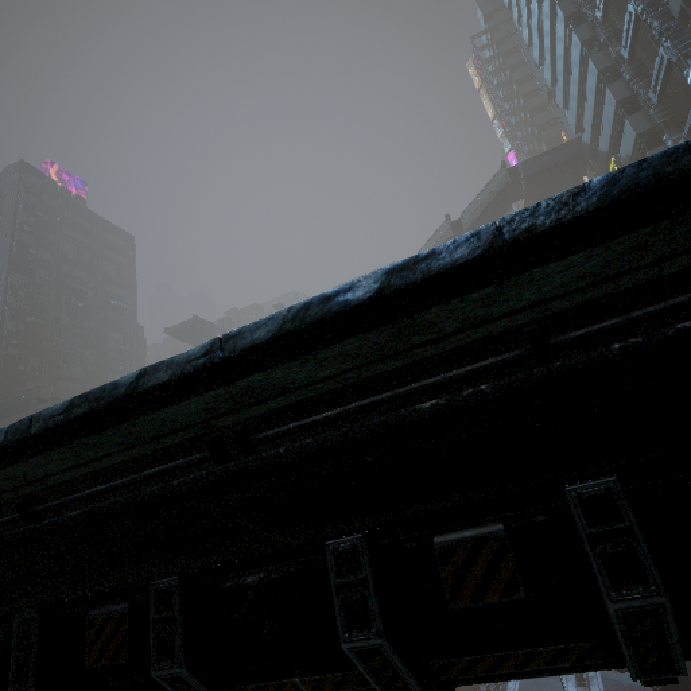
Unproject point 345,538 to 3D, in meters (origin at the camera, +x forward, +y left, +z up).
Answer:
(2.43, -0.01, -1.09)

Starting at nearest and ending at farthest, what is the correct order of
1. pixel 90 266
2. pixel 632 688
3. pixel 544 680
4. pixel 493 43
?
pixel 632 688, pixel 544 680, pixel 90 266, pixel 493 43

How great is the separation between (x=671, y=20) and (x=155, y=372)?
31.5 m

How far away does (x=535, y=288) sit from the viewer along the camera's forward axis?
6.87ft

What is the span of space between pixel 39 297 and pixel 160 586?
62865mm

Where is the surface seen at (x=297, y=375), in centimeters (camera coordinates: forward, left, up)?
(256, 28, -18)

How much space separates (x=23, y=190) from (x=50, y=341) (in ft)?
62.9

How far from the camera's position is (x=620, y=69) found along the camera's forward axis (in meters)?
27.5

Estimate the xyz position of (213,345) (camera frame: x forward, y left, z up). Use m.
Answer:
(1.97, 0.58, 0.00)

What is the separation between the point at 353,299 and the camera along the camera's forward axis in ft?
5.63

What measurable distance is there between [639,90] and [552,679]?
3763 centimetres

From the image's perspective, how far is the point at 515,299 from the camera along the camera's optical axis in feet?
7.11

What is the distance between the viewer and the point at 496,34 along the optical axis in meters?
65.2

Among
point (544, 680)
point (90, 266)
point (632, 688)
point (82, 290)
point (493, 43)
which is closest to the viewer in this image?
point (632, 688)

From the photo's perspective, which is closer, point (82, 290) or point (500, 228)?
point (500, 228)

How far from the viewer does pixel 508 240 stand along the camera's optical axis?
4.94 feet

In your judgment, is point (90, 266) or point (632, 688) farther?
point (90, 266)

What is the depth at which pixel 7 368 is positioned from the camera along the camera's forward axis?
152 feet

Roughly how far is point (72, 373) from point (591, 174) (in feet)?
201

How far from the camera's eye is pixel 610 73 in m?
28.8

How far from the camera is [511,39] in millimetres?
64280

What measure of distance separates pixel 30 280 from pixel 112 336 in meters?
11.1
